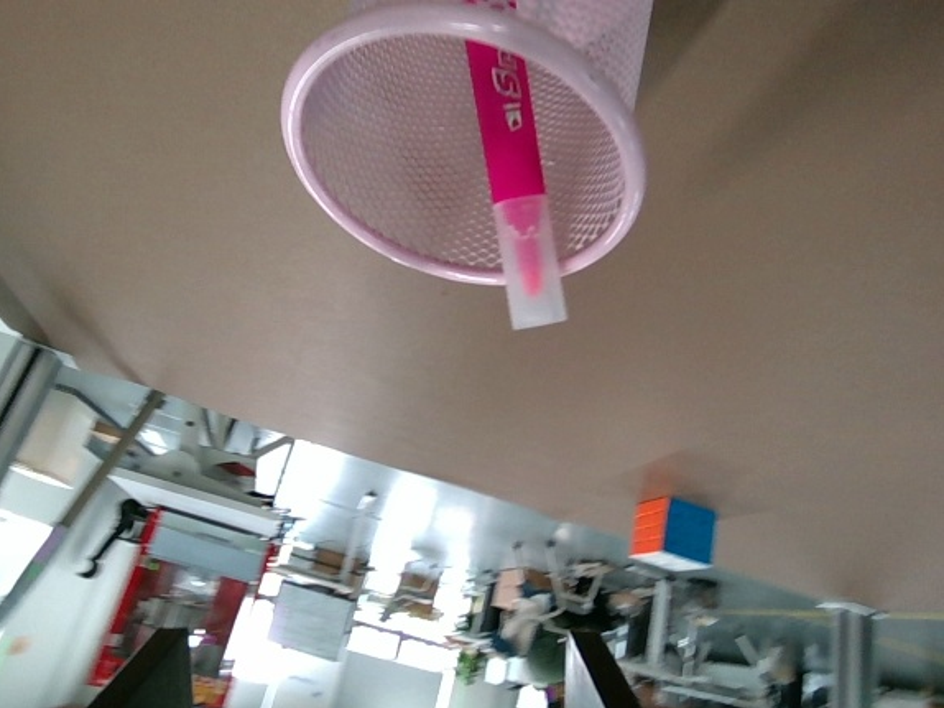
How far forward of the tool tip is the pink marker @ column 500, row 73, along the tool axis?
The pink marker @ column 500, row 73 is 8 millimeters ahead.
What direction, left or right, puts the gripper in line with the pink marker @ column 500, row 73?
Right, judging by the image.
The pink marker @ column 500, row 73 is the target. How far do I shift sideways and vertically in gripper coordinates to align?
The gripper should go 30 millimeters right and 145 millimeters up.
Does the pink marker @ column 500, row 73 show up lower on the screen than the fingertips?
No.
